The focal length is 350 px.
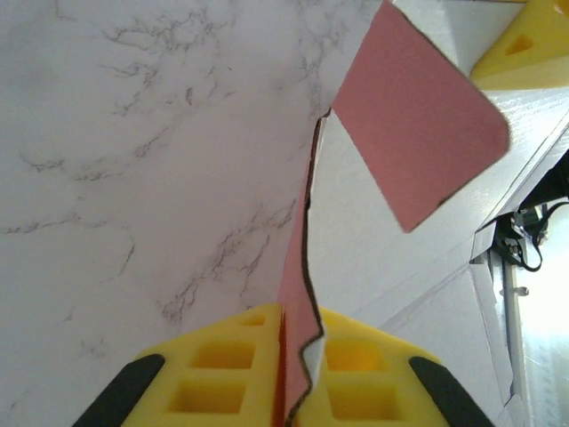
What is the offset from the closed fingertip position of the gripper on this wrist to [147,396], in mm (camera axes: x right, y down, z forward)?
(-22, -1, -42)

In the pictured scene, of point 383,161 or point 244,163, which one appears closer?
point 383,161

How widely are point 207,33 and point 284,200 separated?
0.476ft

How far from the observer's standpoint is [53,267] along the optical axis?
0.169m

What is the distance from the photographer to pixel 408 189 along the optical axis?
0.061m

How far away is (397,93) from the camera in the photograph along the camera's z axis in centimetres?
6.1

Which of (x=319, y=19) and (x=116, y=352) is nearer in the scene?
(x=116, y=352)

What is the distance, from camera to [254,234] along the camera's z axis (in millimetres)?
237

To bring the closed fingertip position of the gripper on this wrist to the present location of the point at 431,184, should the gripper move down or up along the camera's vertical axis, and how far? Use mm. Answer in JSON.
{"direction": "up", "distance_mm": 34}

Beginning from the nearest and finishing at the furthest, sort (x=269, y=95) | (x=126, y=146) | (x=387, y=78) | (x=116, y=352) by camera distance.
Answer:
(x=387, y=78) → (x=116, y=352) → (x=126, y=146) → (x=269, y=95)

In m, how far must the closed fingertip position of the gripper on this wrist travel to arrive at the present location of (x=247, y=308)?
0.128

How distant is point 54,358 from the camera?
15.8 centimetres

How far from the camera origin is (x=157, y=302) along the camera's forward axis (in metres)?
0.189

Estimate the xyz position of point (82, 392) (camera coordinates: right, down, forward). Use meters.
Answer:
(-0.093, 0.083, 0.159)

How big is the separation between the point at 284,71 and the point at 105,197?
0.190 metres

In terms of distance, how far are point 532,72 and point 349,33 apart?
1.103ft

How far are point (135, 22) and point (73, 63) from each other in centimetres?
5.8

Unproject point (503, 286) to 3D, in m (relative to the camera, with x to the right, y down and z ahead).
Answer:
(0.255, 0.087, 0.399)

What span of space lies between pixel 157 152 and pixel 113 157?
2.6 cm

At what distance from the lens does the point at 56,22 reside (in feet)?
0.682

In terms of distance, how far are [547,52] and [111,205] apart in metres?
0.196

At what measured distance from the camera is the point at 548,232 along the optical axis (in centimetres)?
50.4

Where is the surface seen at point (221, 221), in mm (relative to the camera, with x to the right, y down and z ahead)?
(-40, 6, 226)

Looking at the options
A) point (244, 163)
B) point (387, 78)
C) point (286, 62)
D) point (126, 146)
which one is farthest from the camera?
point (286, 62)

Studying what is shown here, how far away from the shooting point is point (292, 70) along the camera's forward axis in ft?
1.024

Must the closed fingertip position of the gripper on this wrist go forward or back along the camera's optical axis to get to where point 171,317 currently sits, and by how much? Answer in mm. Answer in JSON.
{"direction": "forward", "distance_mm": 96}

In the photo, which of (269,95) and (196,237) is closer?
(196,237)
